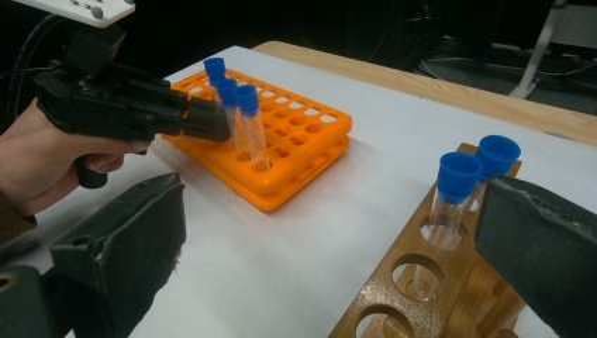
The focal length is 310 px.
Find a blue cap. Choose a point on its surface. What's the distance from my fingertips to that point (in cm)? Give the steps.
Where the fingertips would meet: pixel (321, 192), depth ~ 11.2 cm
Blue cap: pixel (461, 166), depth ~ 12.8 cm
Forward = object depth - fingertip depth = 12.8 - 11.2 = 1.6 cm
Right of the fingertips ~ 6.0 cm
Down from the fingertips ~ -0.9 cm
Total distance = sqrt(forward**2 + right**2 + down**2) = sqrt(1.6**2 + 6.0**2 + (-0.9)**2) = 6.3 cm
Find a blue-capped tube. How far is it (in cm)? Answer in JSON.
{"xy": [245, 93], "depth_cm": 21.6}
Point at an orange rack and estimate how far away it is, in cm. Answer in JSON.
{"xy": [307, 127], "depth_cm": 29.7}
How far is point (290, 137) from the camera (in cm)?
28.6
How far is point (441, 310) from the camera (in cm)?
12.4
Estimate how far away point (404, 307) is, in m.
0.126
